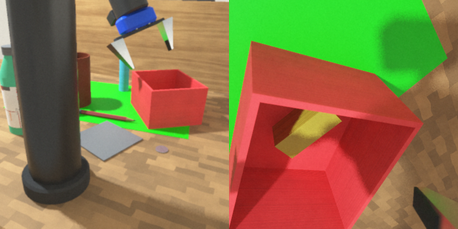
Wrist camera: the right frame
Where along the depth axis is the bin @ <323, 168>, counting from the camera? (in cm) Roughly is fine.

27 cm

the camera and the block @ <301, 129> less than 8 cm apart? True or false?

false

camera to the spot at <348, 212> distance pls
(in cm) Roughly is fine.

22 cm

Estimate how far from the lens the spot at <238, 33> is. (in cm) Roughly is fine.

16 cm

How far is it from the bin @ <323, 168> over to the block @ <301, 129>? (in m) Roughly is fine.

0.09 m

